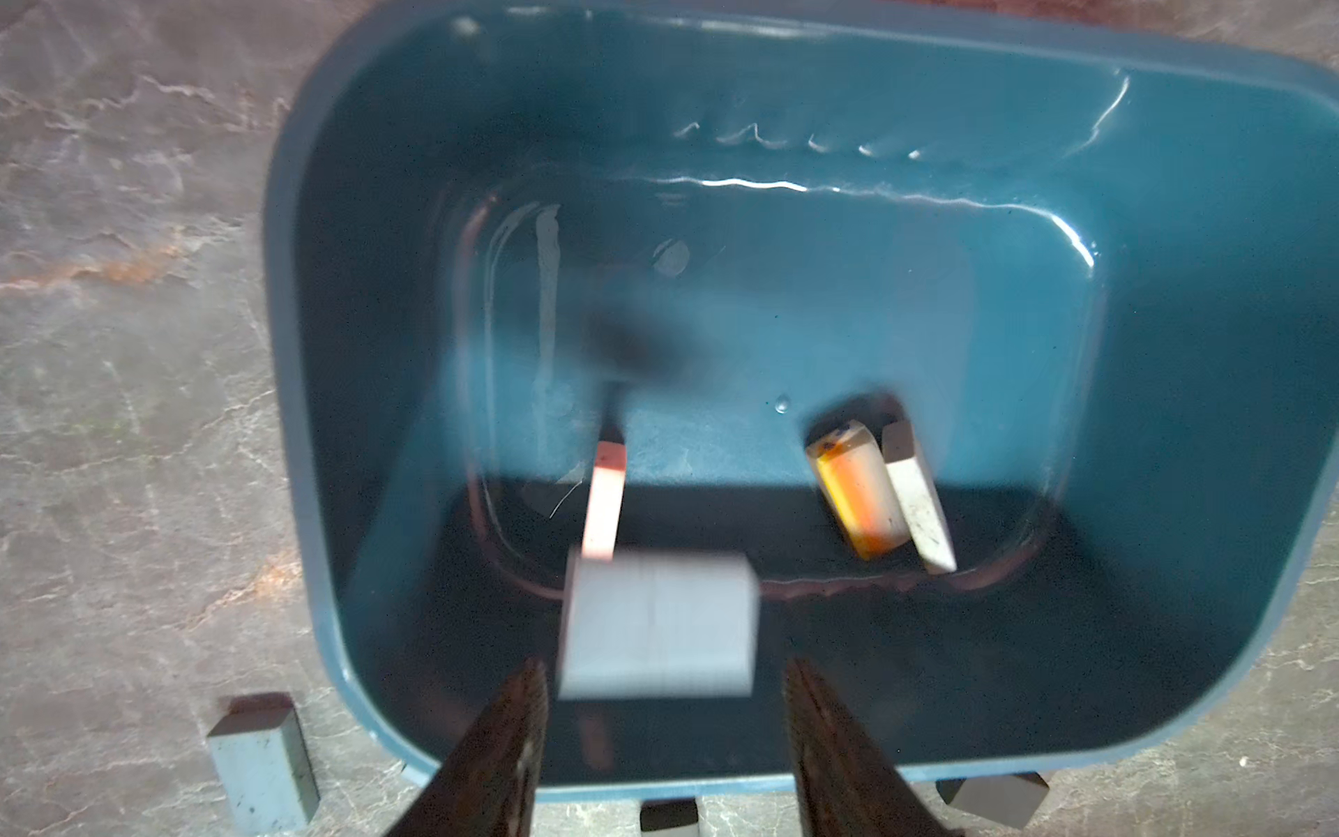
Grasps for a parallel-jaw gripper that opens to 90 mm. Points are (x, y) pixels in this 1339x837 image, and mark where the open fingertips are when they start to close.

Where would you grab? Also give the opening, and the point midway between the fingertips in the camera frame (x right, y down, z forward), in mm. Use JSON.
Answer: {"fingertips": [[796, 520], [946, 468]], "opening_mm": 57, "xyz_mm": [74, 27, 169]}

